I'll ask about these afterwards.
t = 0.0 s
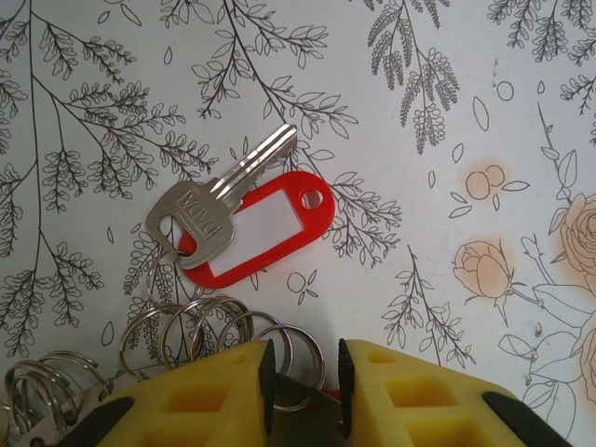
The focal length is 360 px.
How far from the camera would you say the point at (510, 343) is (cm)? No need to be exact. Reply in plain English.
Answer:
Around 11 centimetres.
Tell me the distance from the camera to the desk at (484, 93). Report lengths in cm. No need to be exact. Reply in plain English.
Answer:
Looks like 12 centimetres.
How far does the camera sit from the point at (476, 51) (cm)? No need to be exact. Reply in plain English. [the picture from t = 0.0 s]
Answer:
12 centimetres.
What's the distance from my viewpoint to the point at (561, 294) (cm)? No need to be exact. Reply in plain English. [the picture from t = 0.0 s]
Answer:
Its depth is about 11 centimetres.
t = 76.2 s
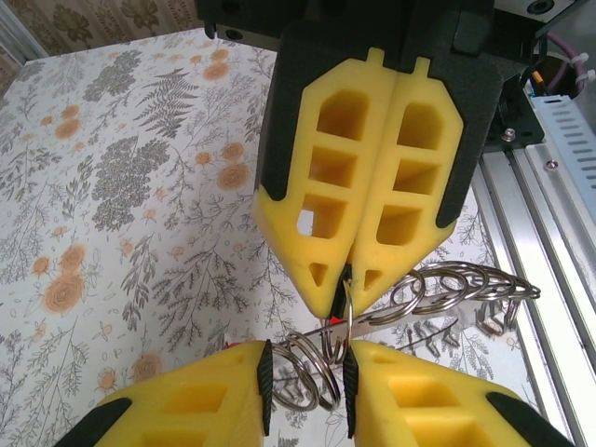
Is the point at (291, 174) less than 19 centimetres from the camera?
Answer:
Yes.
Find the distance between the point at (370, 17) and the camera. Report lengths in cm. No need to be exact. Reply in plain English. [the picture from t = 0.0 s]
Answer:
The point at (370, 17) sits about 12 centimetres away.
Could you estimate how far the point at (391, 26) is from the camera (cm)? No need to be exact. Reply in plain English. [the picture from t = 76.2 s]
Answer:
About 8 centimetres from the camera.
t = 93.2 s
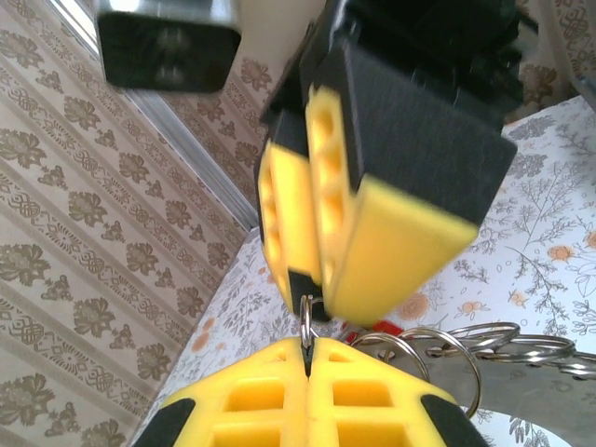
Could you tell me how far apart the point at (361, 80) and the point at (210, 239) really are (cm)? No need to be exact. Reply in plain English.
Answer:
82 centimetres or so.
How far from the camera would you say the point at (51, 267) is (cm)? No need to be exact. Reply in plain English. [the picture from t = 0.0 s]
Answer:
Estimated at 11 centimetres.
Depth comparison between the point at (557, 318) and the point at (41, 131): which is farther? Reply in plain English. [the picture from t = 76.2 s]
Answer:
The point at (41, 131) sits farther back.
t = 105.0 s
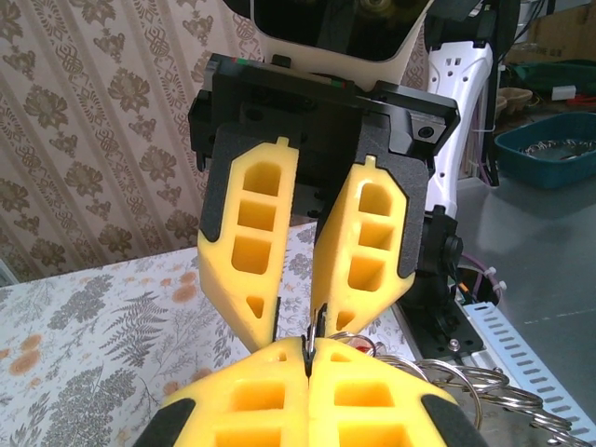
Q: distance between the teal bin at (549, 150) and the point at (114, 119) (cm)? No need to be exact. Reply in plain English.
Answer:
Close to 86 centimetres.
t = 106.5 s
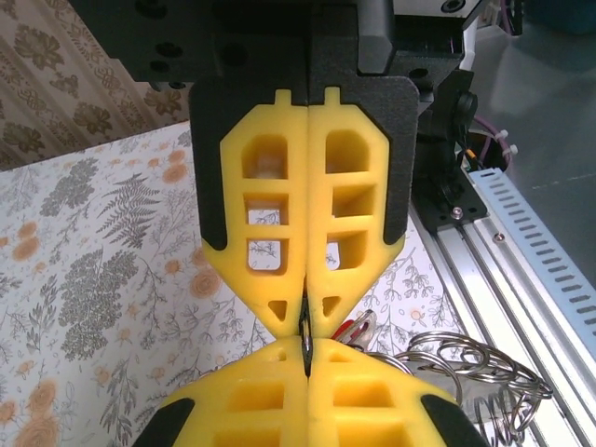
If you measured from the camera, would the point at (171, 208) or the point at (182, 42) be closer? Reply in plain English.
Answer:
Closer: the point at (182, 42)
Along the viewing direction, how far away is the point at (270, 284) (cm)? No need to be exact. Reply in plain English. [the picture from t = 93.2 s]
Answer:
The camera is 67 centimetres from the point at (270, 284).
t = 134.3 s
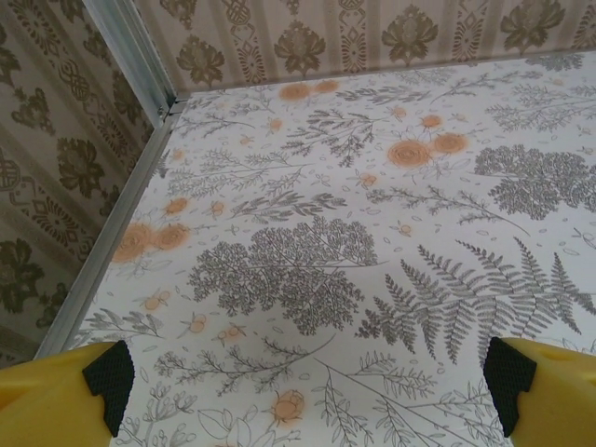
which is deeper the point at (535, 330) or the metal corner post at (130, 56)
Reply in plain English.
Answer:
the metal corner post at (130, 56)
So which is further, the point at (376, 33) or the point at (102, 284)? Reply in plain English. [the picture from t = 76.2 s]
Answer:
The farther one is the point at (102, 284).
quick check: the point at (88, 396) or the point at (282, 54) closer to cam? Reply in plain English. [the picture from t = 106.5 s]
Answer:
The point at (282, 54), I think.
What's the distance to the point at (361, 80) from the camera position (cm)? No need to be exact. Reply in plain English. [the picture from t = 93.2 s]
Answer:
The camera is 8 centimetres from the point at (361, 80).
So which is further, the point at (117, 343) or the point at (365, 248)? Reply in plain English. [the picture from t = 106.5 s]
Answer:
The farther one is the point at (117, 343).
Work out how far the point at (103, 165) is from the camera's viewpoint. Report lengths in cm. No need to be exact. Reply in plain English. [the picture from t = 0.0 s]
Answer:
11 centimetres.
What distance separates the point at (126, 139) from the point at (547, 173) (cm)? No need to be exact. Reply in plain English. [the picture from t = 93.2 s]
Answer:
Around 76 centimetres.
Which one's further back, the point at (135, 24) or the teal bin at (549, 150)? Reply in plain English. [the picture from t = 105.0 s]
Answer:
Looks like the teal bin at (549, 150).
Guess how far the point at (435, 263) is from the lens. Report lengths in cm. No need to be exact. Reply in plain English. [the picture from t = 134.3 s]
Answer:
Maybe 28 centimetres.
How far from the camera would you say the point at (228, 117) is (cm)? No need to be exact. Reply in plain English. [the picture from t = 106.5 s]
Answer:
The depth is 8 centimetres.
